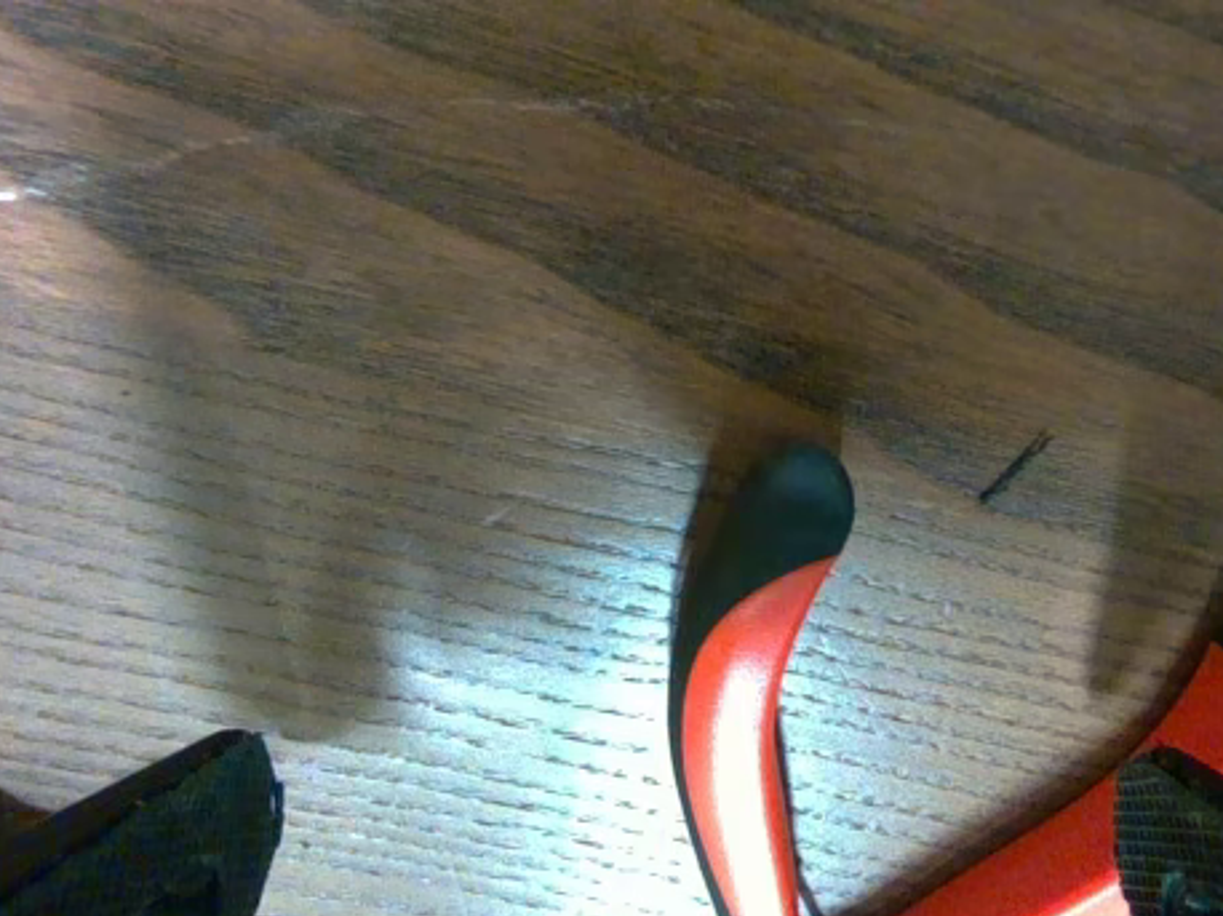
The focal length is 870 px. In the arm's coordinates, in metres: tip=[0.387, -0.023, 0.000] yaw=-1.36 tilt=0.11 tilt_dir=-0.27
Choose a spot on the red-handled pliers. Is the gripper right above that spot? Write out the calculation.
Red-handled pliers: at (1032, 903)
Where the gripper would land: (695, 789)
Error right in the picture ~ 0.041 m
Error up in the picture ~ -0.021 m
Picture right, in the arm's axes = (cos(yaw), sin(yaw)) = (cos(-1.36), sin(-1.36)) = (0.209, -0.978)
Picture up, in the arm's axes = (-sin(yaw), cos(yaw)) = (0.978, 0.209)
Move = error right * picture right + error up * picture up = 0.041 * (0.209, -0.978) + (-0.021) * (0.978, 0.209) = (-0.012, -0.044) m
New position = tip + move = (0.387, -0.023) + (-0.012, -0.044) = (0.375, -0.067) m
Length of the move = sqrt((-0.012)**2 + (-0.044)**2) = 0.046 m
Lined up (within 0.02 m)? 0.046 >= 0.02, so no
